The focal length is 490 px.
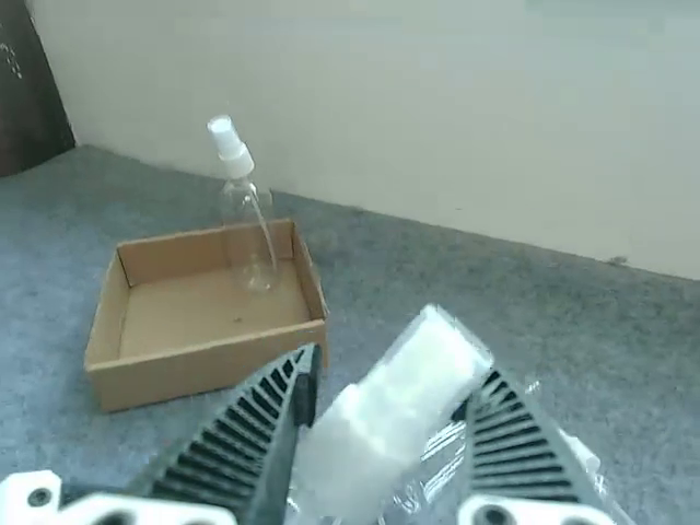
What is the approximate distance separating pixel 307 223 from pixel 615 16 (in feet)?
1.079

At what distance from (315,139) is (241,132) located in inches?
4.07

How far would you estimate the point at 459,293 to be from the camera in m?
0.427

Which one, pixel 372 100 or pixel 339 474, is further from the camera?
pixel 372 100

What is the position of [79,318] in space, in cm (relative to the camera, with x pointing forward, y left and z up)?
(41.1, 23.5, -4.6)

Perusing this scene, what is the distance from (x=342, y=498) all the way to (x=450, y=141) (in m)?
0.408

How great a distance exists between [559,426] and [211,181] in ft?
1.612

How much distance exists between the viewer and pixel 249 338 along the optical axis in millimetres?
327

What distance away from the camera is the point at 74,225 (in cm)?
54.0

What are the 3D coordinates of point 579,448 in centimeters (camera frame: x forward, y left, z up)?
(27.7, -12.1, -10.4)

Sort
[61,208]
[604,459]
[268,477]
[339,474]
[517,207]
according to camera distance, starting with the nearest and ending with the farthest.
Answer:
[268,477] < [339,474] < [604,459] < [517,207] < [61,208]

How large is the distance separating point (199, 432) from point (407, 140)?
436 millimetres

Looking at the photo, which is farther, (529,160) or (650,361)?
(529,160)

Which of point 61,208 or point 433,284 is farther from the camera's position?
point 61,208

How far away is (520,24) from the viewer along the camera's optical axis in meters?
0.393

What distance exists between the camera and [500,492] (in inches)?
3.16

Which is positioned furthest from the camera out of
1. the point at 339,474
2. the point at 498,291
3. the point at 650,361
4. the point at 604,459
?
the point at 498,291

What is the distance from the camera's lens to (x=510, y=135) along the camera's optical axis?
17.43 inches

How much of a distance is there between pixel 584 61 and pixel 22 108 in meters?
0.693

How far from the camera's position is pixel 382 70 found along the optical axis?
0.465 metres

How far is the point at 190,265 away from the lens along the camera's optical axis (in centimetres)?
45.2

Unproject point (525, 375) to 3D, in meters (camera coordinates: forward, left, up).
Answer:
(0.348, -0.115, -0.079)

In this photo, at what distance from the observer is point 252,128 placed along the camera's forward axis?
573 millimetres
